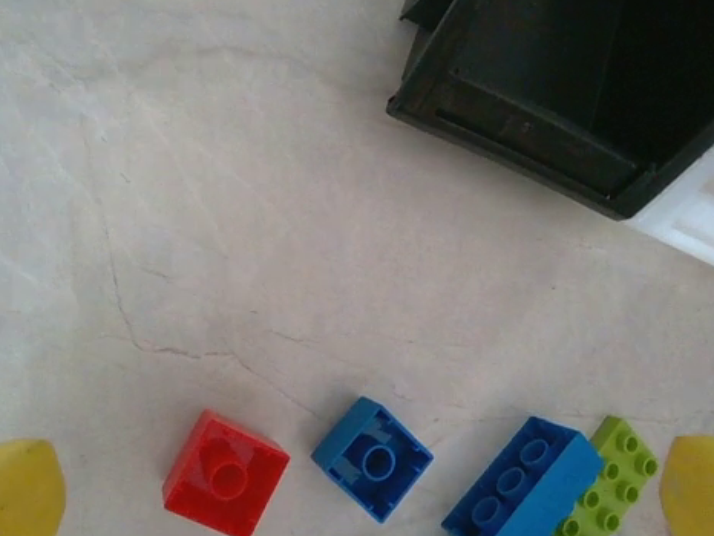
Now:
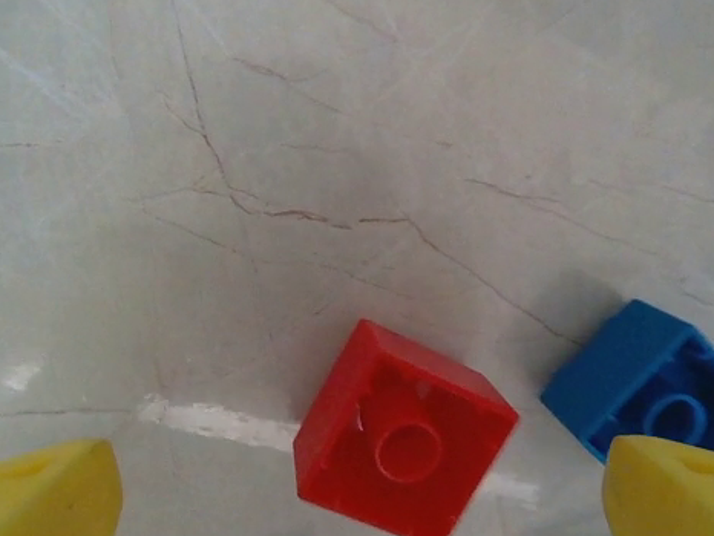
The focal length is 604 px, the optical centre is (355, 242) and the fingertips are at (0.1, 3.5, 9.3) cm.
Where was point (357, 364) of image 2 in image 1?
[200, 431]
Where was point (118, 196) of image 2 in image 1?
[67, 341]
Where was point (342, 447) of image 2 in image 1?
[191, 479]
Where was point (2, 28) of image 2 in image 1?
[13, 251]
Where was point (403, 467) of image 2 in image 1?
[225, 490]
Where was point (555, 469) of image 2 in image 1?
[327, 507]
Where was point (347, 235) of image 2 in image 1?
[198, 362]
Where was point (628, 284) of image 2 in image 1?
[362, 389]
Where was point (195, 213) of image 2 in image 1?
[111, 351]
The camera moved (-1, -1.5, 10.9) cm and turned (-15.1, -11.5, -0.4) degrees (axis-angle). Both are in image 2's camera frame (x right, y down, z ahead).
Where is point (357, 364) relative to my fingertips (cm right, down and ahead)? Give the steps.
Same point in image 1: (200, 431)
Lens distortion: small
Without the rotation = (200, 431) rotated by (15.1, 11.5, 0.4) degrees = (328, 262)
Disparity in y = 262 − 364 = -102 px
Pixels from centre = 262 − 242 = 20 px
Depth = (focal length × move down − pixels from centre × move ahead) ÷ disparity = (604 × (-1.5) − 20 × 10.9) ÷ (-102) = (-906 − 218) ÷ (-102) = -1124 ÷ (-102) = 11.0 cm
Right of the camera = (x − centre x) × depth ÷ focal length = (357 − 355) × 11.0 ÷ 604 = 0.0 cm
Down from the camera = (y − centre y) × depth ÷ focal length = (364 − 242) × 11.0 ÷ 604 = 2.2 cm
Offset = (right, down, depth) − fingertips = (0.0, 2.2, 11.0) − (0.1, 3.5, 9.3) = (-0.1, -1.3, 1.7) cm
Between the fingers? no
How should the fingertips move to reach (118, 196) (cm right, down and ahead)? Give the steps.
Same point in image 1: (67, 341)
Lens distortion: small
Without the rotation = (67, 341) rotated by (15.1, 11.5, 0.4) degrees = (206, 177)
Disparity in x = 206 − 118 = 88 px
Pixels from centre = 206 − 355 = -149 px
Depth = (focal length × move right − pixels from centre × move ahead) ÷ disparity = (604 × (-1) − (-149) × 10.9) ÷ 88 = (-604 − (-1624.1)) ÷ 88 = 1020.1 ÷ 88 = 11.6 cm
Right of the camera = (x − centre x) × depth ÷ focal length = (118 − 355) × 11.6 ÷ 604 = -4.6 cm
Down from the camera = (y − centre y) × depth ÷ focal length = (196 − 242) × 11.6 ÷ 604 = -0.9 cm
Offset = (right, down, depth) − fingertips = (-4.6, -0.9, 11.6) − (0.1, 3.5, 9.3) = (-4.7, -4.4, 2.3) cm
Between the fingers? no
